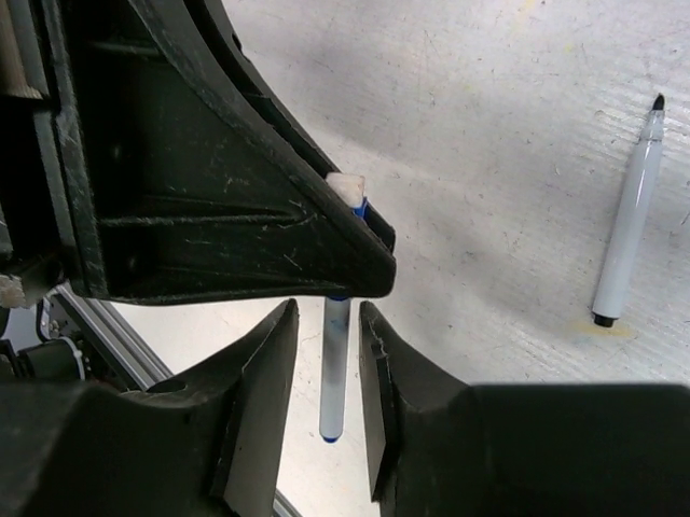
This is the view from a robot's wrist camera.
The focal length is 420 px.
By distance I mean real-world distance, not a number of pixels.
Q: Determine the distance from the point at (508, 135) to the point at (646, 371).
A: My estimate is 11.3 centimetres.
Q: Is the point at (508, 135) located more distant from the camera compared to the point at (356, 83)?
A: no
Q: Depth estimate for the point at (608, 352), please.
A: I'd estimate 17.5 centimetres.
Q: please estimate depth for the point at (508, 312)
A: Around 19.8 centimetres.
Q: Depth of the point at (105, 404) from the viewer?
A: Around 3.4 centimetres.
Q: Distance of the point at (646, 371) from the lens?
A: The depth is 16.8 centimetres.
